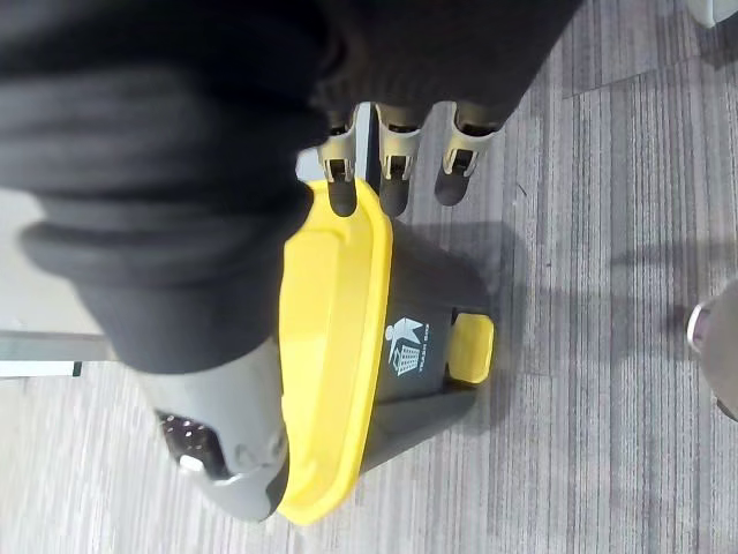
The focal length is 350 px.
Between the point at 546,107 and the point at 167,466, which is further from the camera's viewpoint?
the point at 167,466

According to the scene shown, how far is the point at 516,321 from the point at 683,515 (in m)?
0.336

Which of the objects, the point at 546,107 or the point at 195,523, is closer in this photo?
the point at 546,107

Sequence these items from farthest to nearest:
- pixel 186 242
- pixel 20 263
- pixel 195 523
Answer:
pixel 195 523 → pixel 20 263 → pixel 186 242

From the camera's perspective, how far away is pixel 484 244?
0.693m

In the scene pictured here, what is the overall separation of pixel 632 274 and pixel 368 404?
47.1cm

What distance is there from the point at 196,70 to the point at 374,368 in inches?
12.03

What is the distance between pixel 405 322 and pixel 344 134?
0.974ft

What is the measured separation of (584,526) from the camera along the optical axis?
519mm

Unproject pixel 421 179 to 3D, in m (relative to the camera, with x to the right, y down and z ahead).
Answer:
(0.148, -0.256, 0.822)

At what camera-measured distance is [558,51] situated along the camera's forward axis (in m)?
0.644

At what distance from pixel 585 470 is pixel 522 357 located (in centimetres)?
18.7

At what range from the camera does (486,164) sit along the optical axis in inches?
28.27

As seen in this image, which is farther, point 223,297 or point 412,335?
point 412,335

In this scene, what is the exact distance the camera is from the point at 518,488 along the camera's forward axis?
1.922ft

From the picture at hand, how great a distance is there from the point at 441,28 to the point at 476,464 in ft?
2.340

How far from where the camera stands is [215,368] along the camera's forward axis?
59 mm

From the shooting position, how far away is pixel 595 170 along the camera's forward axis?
1.905 ft

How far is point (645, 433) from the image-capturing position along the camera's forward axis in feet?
1.608

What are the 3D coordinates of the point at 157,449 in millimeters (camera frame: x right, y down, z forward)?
(-880, 707, 1534)

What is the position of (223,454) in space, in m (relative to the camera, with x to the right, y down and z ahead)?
(-0.025, 0.031, 0.066)

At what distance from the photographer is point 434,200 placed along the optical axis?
79.1 centimetres

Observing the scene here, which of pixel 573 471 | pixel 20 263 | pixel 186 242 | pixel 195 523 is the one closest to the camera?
pixel 186 242
